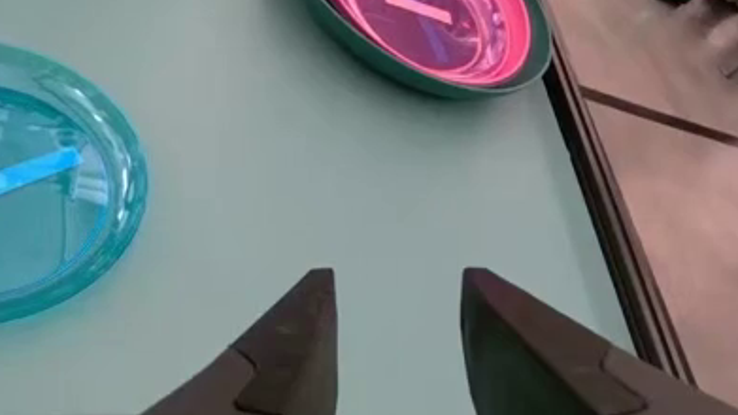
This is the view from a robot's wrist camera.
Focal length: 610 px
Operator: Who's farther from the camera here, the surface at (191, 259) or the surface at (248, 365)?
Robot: surface at (191, 259)
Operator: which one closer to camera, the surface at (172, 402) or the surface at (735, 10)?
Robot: surface at (172, 402)
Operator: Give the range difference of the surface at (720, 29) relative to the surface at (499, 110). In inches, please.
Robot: 121.6
